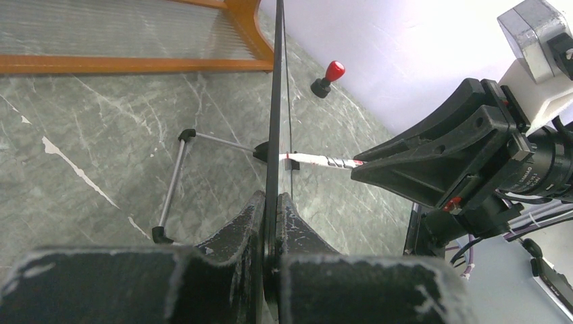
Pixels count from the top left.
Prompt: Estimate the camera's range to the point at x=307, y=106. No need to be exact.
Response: 59 centimeters

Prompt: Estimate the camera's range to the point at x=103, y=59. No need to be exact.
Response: 35 centimeters

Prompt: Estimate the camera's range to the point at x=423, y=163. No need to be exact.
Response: 24 centimeters

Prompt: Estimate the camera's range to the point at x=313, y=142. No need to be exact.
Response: 52 centimeters

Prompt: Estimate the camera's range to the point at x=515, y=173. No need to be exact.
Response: 22 centimeters

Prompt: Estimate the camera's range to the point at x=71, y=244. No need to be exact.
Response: 24 centimeters

